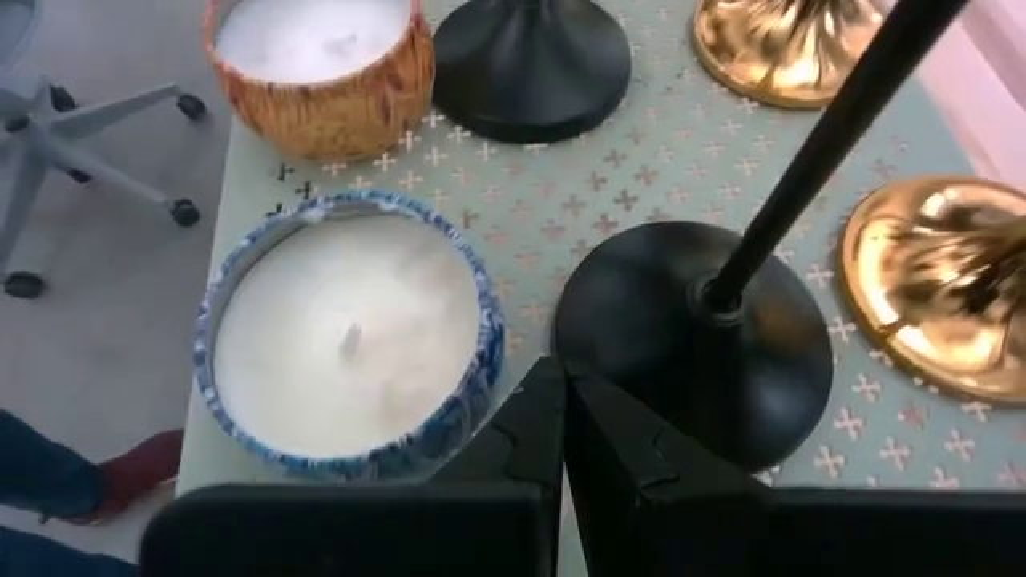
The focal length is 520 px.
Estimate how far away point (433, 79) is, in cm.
15.8
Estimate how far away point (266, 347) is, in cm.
11.5
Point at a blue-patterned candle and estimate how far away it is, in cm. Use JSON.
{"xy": [350, 326], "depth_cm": 11.7}
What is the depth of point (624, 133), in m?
0.17
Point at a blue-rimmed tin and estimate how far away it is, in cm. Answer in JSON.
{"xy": [414, 454], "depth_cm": 10.3}
